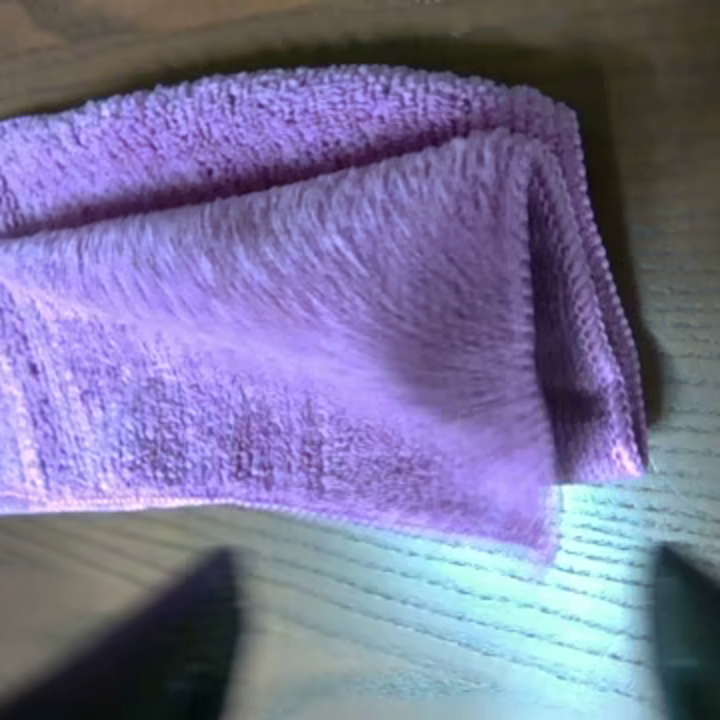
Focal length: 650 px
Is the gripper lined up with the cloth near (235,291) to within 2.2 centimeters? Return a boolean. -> False
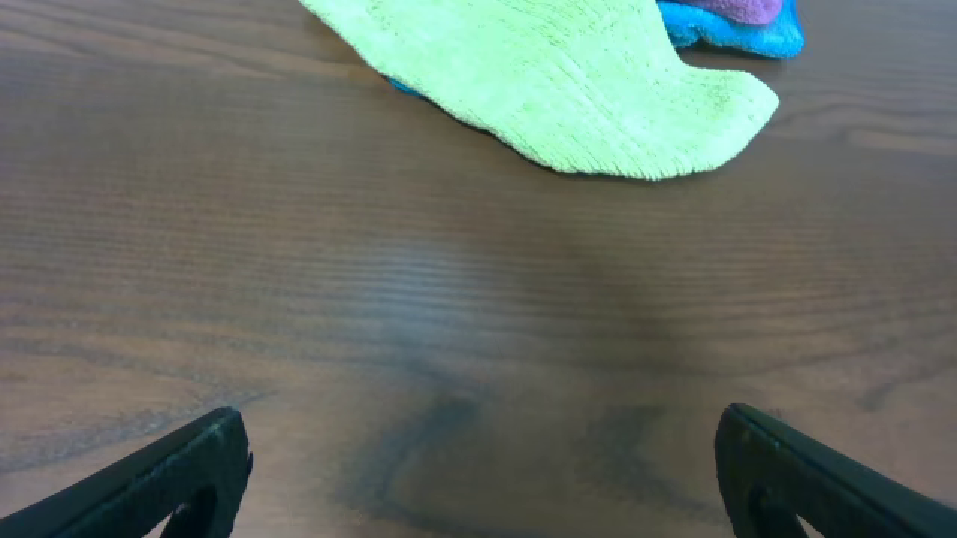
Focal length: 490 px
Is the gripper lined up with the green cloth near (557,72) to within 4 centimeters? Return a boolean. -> False
